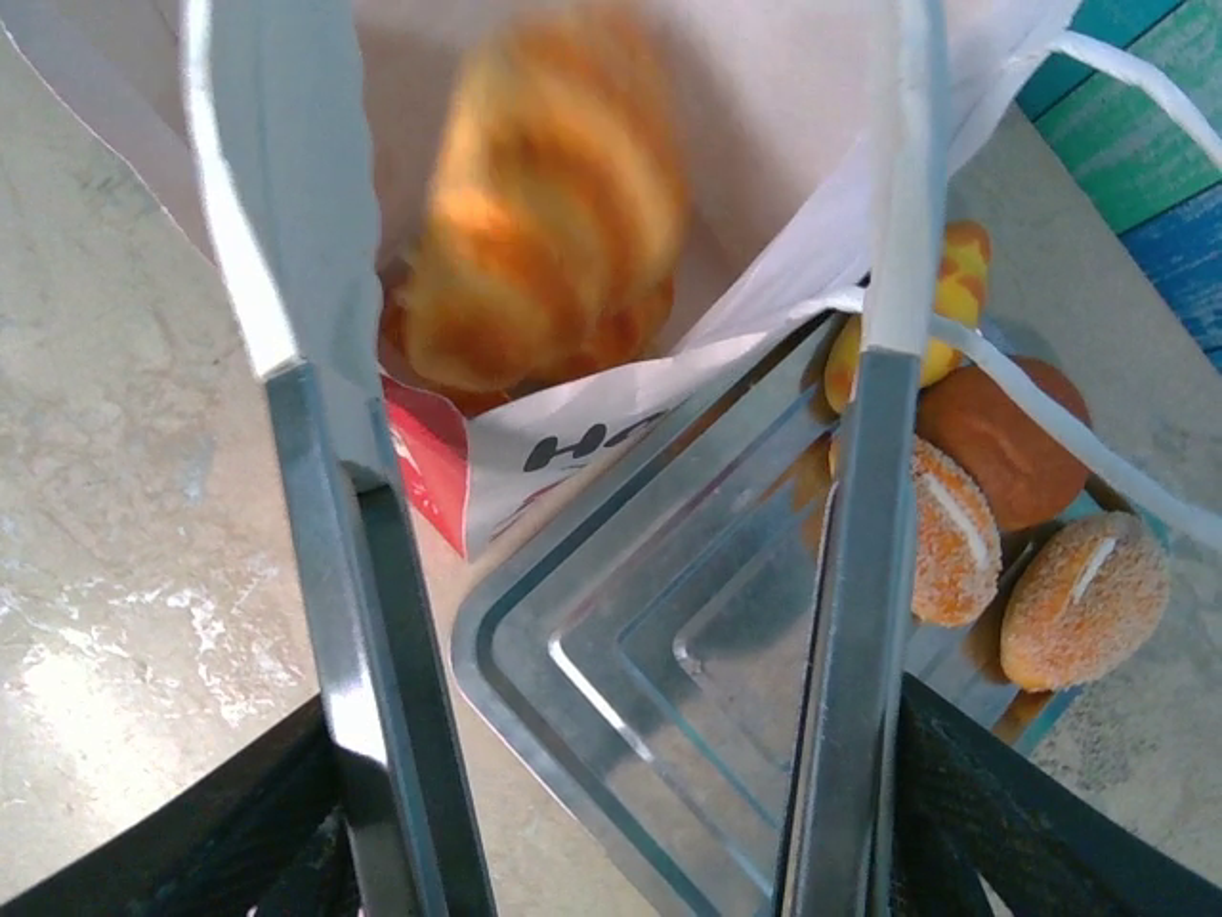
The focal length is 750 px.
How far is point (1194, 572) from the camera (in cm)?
44.1
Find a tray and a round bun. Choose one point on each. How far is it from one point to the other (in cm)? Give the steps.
Tray: pixel (631, 650), depth: about 36.9 cm
Round bun: pixel (1093, 593), depth: about 37.1 cm
Offset across the image: about 23.3 cm
Depth offset = 37.1 - 36.9 = 0.2 cm
Distance = sqrt(offset across the image^2 + depth offset^2) = sqrt(23.3^2 + 0.2^2) = 23.3 cm
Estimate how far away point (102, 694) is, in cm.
32.3
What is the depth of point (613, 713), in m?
0.36
